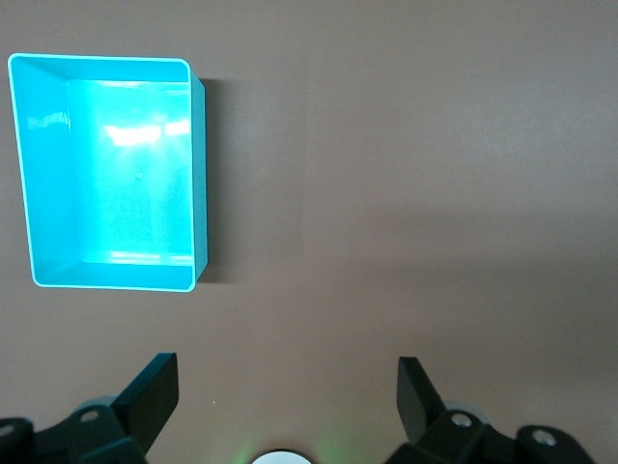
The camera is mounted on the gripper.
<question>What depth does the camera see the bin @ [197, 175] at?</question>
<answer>About 21 in.</answer>
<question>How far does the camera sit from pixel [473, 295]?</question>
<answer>About 26 in.</answer>
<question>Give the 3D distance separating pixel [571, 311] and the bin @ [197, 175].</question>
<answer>About 26 in.</answer>
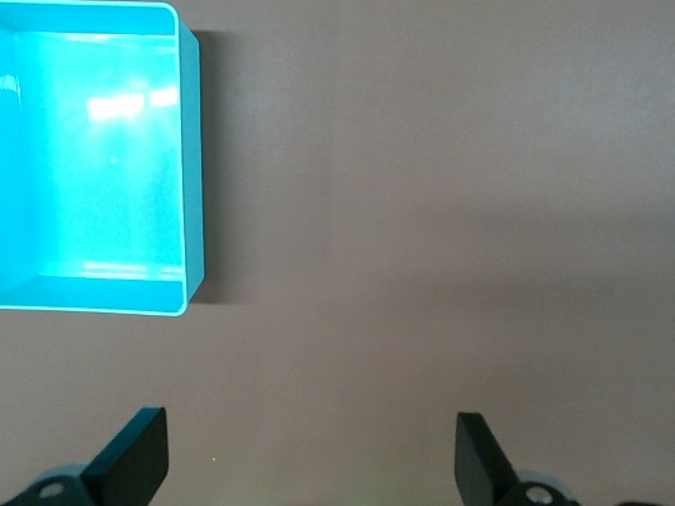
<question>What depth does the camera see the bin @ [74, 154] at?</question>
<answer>About 24 in.</answer>
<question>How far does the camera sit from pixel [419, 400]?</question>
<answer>About 26 in.</answer>
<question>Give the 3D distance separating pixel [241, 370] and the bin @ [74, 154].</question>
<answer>About 14 in.</answer>
